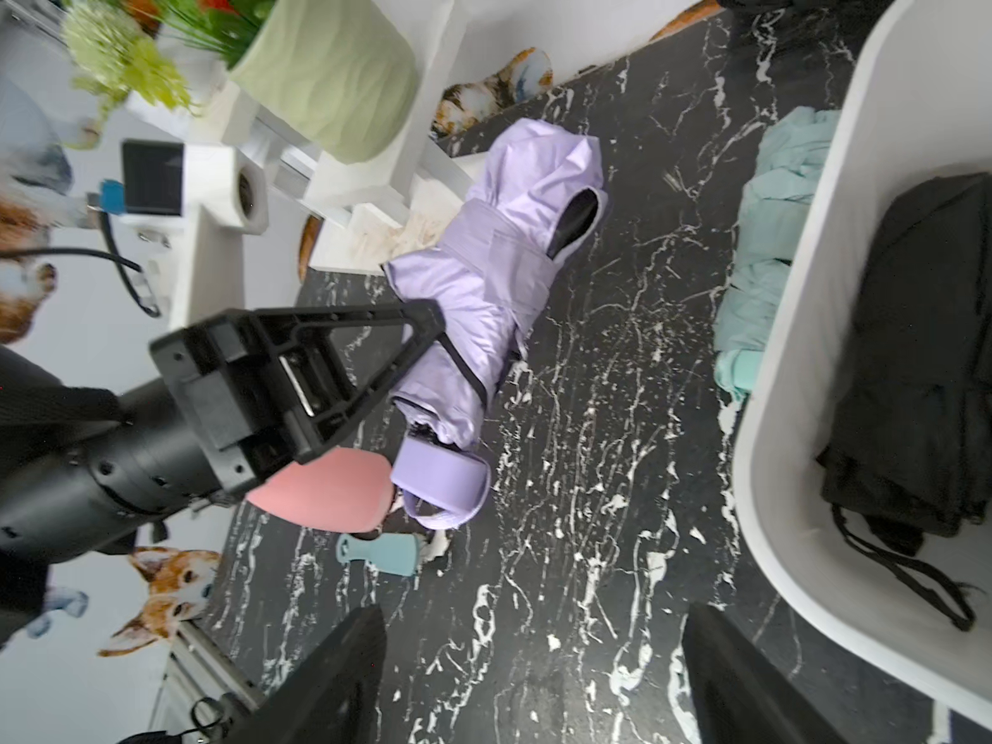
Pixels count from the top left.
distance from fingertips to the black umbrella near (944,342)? 0.218 metres
